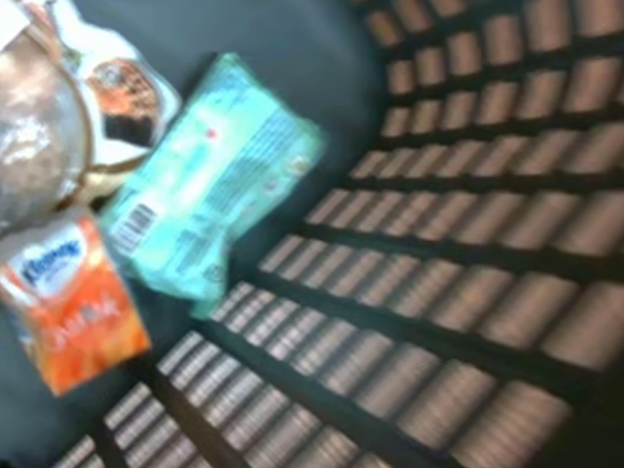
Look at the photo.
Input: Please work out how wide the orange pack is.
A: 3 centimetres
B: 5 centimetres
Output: B
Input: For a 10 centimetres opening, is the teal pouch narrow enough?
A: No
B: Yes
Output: B
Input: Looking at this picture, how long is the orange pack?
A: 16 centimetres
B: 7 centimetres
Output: B
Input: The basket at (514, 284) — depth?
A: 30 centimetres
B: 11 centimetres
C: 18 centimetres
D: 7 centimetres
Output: C
